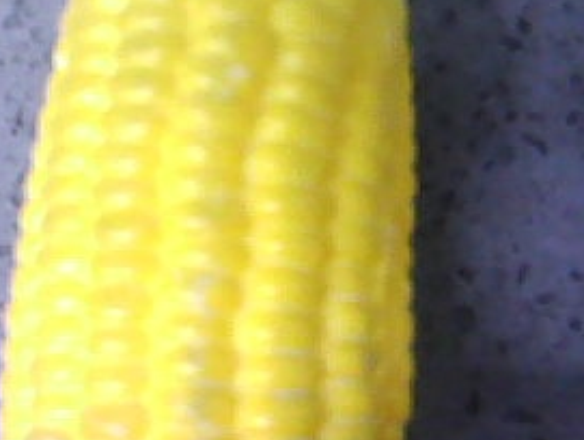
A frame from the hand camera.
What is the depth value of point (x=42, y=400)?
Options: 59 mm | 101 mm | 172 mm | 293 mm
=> 101 mm
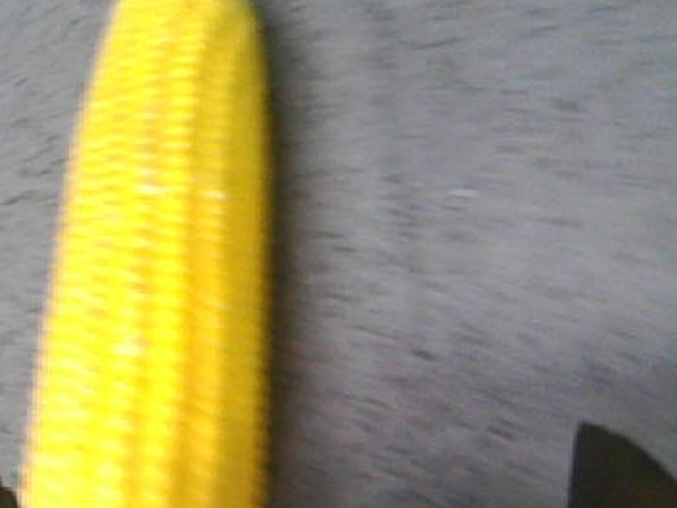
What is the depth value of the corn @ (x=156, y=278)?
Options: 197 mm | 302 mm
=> 197 mm
